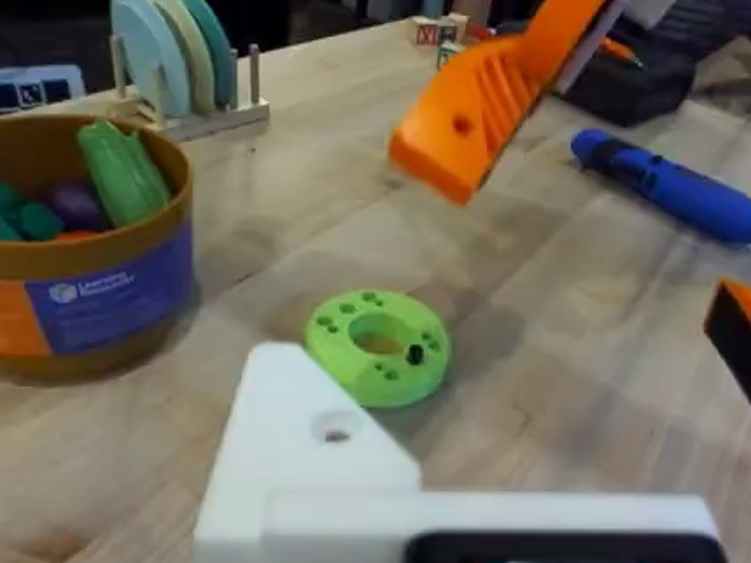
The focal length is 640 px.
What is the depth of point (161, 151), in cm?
38.0
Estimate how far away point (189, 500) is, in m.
0.301
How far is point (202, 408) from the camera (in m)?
0.345
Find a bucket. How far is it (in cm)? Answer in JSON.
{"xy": [60, 306], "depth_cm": 30.6}
